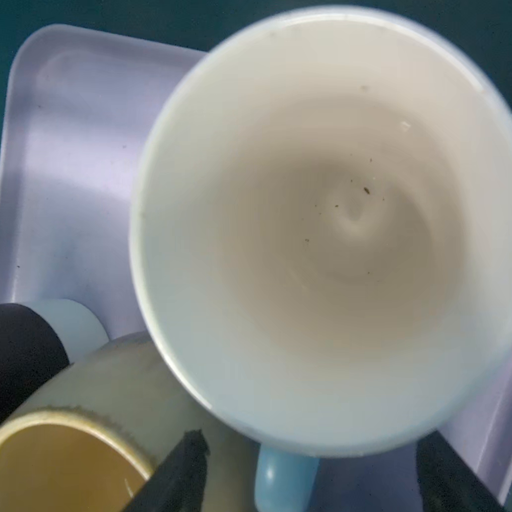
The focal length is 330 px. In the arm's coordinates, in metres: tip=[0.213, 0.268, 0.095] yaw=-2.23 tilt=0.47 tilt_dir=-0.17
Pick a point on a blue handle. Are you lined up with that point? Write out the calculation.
Blue handle: pixel (285, 489)
Where the gripper would land: (300, 447)
Offset right in the picture: about -0.002 m
Offset up in the picture: about -0.006 m
Picture right, in the arm's axes = (cos(yaw), sin(yaw)) = (cos(-2.23), sin(-2.23)) = (-0.612, -0.790)
Picture up, in the arm's axes = (-sin(yaw), cos(yaw)) = (0.790, -0.612)
Move = offset right * picture right + offset up * picture up = -0.002 * (-0.612, -0.790) + (-0.006) * (0.790, -0.612) = (-0.004, 0.005) m
Goal = tip + move = (0.213, 0.268) + (-0.004, 0.005) = (0.209, 0.273) m
Length of the move = sqrt((-0.004)^2 + 0.005^2) = 0.006 m
Lined up (within 0.02 m)? 0.006 < 0.02, so yes
